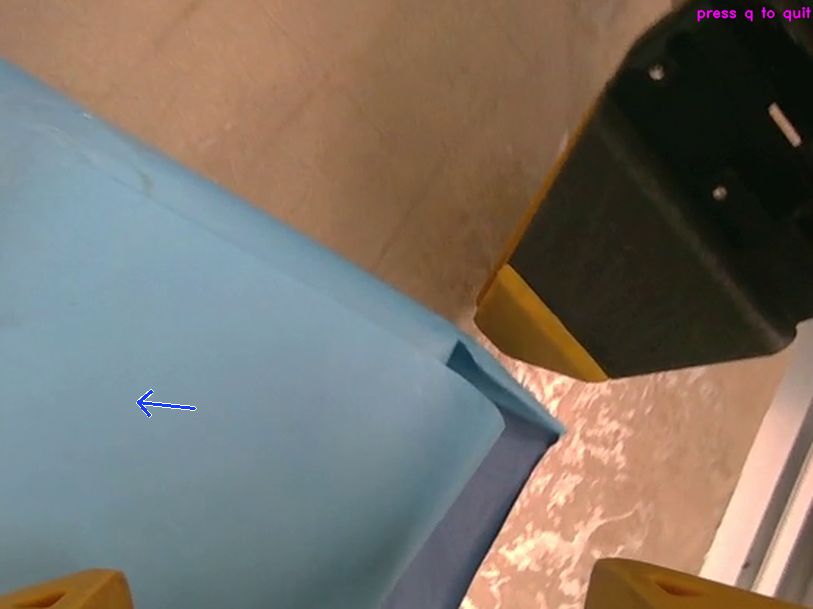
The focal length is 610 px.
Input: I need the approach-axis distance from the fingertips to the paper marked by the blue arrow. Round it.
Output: 2 centimeters
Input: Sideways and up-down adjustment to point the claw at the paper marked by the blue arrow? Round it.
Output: 4 centimeters left, 2 centimeters up
